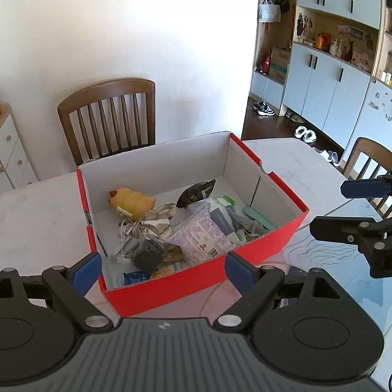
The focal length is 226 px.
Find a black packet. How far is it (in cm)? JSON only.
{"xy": [196, 191], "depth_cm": 35.7}
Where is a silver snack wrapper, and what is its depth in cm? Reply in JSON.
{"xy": [154, 225], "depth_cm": 32.1}
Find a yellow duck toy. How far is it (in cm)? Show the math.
Location: (133, 200)
Edges: (110, 195), (148, 211)
Apparent size = sqrt((148 - 110)**2 + (211 - 195)**2) = 41 px
Physical size ~ 6.8 cm
Depth = focal length * physical size / apparent size = 226 * 6.8 / 41 = 37.5 cm
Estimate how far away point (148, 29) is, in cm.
77.9
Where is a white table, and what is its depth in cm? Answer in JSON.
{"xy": [15, 223], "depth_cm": 38.5}
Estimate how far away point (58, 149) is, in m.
1.049
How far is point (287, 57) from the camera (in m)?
1.835
